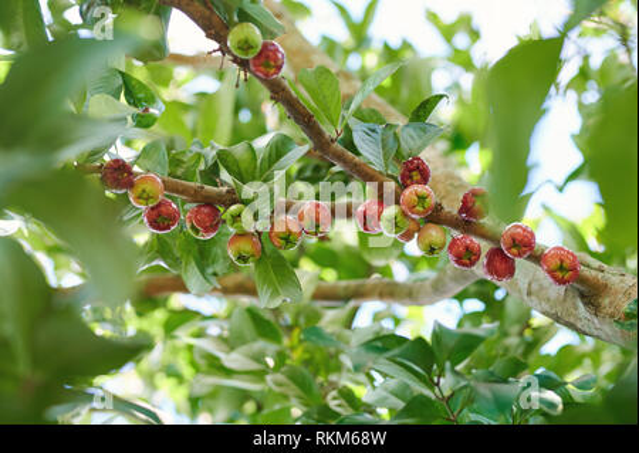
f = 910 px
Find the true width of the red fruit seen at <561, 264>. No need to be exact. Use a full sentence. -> A gripper closing on the red fruit seen at <561, 264> needs an opening of about 5 cm.
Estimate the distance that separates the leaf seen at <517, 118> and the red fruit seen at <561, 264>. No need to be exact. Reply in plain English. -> Straight-line distance, the leaf seen at <517, 118> to the red fruit seen at <561, 264>: 44 cm.
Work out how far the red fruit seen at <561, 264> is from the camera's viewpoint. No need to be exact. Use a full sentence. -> The image puts the red fruit seen at <561, 264> at a depth of 103 cm.
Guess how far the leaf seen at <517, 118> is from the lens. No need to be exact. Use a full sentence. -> From the lens, the leaf seen at <517, 118> is about 63 cm away.
